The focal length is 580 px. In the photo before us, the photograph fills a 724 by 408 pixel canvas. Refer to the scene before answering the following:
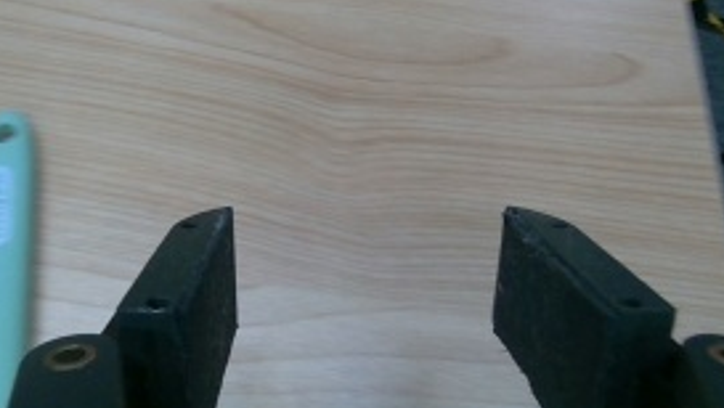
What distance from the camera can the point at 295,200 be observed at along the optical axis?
0.536ft

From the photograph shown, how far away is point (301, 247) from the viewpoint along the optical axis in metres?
0.157

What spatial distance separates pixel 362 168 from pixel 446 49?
54 mm

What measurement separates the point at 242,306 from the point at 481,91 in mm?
100

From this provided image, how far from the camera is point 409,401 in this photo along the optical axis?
0.464 ft

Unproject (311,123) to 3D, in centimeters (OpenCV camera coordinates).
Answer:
(-1.6, -2.5, 17.6)

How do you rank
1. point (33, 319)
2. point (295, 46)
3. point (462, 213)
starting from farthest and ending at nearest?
point (295, 46)
point (462, 213)
point (33, 319)

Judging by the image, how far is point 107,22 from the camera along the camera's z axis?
0.187 metres

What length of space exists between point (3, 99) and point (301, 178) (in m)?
0.096

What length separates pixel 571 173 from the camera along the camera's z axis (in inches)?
6.92

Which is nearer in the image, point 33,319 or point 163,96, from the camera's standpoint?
point 33,319

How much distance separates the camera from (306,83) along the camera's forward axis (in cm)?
18.2

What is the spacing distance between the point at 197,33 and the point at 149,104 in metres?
0.031

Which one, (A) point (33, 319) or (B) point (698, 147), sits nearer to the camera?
(A) point (33, 319)

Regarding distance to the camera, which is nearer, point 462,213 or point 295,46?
point 462,213

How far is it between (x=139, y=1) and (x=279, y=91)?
62 mm

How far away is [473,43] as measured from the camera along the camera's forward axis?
0.195 meters

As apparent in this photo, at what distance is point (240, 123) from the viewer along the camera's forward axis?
17.3 centimetres

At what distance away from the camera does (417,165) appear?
0.172 metres

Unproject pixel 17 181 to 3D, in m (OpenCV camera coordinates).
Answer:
(-0.095, -0.006, 0.152)

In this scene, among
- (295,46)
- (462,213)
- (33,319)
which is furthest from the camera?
(295,46)

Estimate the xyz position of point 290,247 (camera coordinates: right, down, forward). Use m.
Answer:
(-0.020, 0.012, 0.157)
